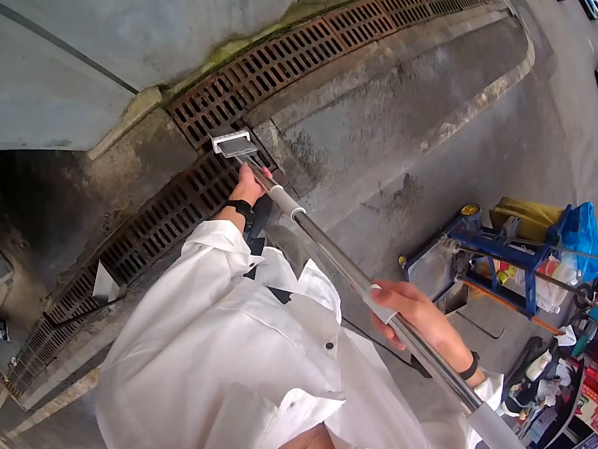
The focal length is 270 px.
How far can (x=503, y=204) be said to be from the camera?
1.674 meters

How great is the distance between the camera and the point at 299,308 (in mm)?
424

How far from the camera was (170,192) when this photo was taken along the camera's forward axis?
4.933 feet

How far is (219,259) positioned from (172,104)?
1.430 meters

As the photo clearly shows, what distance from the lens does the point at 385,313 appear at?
310mm

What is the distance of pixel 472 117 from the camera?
178.8 cm

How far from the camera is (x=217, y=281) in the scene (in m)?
0.368

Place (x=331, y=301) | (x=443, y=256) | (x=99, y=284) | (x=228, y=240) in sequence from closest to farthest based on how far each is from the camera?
(x=228, y=240)
(x=331, y=301)
(x=99, y=284)
(x=443, y=256)

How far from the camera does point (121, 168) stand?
4.367 feet

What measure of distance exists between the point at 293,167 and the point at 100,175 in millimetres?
1247

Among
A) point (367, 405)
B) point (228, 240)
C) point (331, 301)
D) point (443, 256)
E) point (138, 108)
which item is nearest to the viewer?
point (367, 405)

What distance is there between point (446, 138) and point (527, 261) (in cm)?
113.2

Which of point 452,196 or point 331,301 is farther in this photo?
point 452,196

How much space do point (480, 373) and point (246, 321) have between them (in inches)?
14.61

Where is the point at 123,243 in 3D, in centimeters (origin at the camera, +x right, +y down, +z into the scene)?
(-117.8, 12.4, 149.6)

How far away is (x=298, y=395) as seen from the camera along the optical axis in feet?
0.572

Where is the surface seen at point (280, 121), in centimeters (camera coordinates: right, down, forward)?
(-10.6, -61.6, 151.0)

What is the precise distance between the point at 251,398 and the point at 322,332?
23.1 cm

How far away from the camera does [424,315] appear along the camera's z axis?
0.282 meters

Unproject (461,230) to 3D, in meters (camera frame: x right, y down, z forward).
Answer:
(1.261, 0.043, 1.783)

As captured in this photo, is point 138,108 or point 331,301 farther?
point 138,108

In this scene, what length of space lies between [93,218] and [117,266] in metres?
0.376

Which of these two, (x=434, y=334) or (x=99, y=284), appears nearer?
(x=434, y=334)
